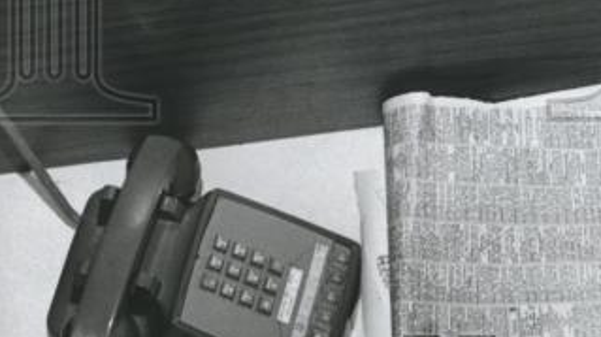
Along the viewing direction, how far away is the spot at x=358, y=198 (m)? Answer in JSON.
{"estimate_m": 1.94}
How far away does the folded newspaper at pixel x=543, y=232 sit from the point where this was shot (m)? Answer in JSON.
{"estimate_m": 1.85}
How far into the scene is the spot at x=326, y=23, counting from the camera (m)? Answer in JSON.
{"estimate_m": 1.86}
the black desk telephone at pixel x=193, y=300 further than 3 meters from cam
Answer in JSON.
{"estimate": false}
Length of the straight line joining the folded newspaper at pixel x=543, y=232 and the black desk telephone at pixel x=193, y=300 (m)? Answer in JSON.
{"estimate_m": 0.26}
